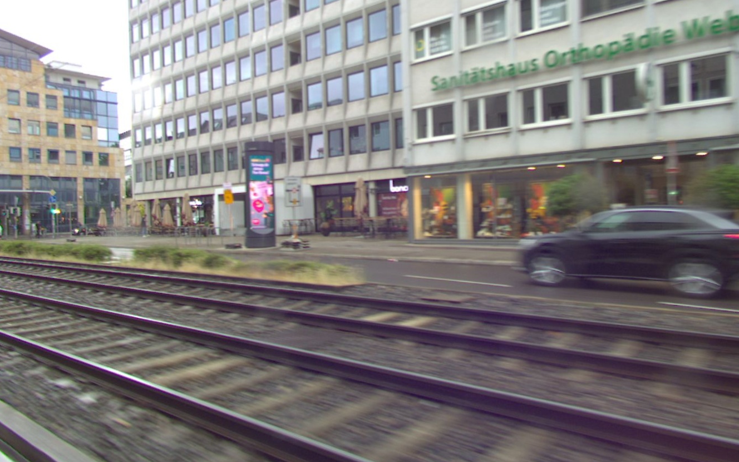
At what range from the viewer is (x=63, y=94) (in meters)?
69.2

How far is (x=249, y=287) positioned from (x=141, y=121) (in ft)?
152

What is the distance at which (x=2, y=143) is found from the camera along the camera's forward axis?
209 ft

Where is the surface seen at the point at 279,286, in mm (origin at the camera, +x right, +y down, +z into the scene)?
(-1864, 1110, 11407)

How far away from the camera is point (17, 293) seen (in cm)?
1211

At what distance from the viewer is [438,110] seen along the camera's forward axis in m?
25.2

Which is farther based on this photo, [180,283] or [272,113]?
[272,113]

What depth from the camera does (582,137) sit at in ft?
62.5

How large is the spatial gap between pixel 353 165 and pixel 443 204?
12839mm

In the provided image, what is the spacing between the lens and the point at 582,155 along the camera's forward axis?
745 inches

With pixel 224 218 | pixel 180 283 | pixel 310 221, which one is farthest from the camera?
pixel 224 218

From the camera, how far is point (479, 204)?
87.0 ft

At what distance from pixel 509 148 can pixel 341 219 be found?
17561 millimetres

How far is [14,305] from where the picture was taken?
1038 centimetres

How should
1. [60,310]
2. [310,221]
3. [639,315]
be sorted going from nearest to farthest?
[639,315]
[60,310]
[310,221]

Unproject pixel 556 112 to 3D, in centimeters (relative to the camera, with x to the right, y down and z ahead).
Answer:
(780, -483, 2332)

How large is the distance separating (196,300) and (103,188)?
71.8m

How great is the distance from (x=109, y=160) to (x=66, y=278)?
64.5 meters

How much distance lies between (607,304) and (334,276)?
5.01 m

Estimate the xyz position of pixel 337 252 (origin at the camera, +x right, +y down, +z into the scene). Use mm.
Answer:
(-1306, 837, 22472)

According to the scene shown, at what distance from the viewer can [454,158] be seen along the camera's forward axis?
22.4 m

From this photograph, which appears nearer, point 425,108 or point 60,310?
point 60,310

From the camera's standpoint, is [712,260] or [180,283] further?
[180,283]
